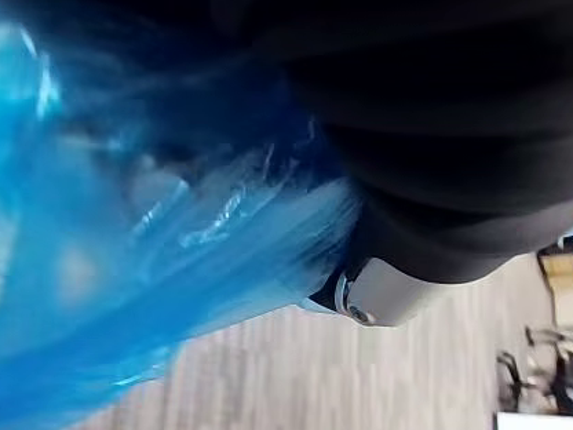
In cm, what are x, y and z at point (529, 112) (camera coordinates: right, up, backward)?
(3.7, 1.5, -6.8)

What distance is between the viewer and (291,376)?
1.06 metres

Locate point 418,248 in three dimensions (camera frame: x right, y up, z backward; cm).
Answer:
(3.6, -1.0, -11.7)

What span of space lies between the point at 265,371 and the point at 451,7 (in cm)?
101.1

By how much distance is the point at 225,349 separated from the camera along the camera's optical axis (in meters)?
0.88

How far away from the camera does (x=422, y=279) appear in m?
0.13

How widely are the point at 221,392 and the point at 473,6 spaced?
2.983 feet

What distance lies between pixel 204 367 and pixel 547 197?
0.84 metres

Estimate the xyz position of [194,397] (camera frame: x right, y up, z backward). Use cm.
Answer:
(-18.6, -36.8, -79.4)

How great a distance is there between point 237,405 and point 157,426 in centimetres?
22.1

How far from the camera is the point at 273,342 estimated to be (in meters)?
1.02

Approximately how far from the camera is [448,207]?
9.2 cm

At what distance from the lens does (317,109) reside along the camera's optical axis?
8.6cm

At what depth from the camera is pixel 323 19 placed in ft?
0.23

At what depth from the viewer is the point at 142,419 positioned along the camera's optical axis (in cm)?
69.1

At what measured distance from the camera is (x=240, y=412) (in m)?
0.90
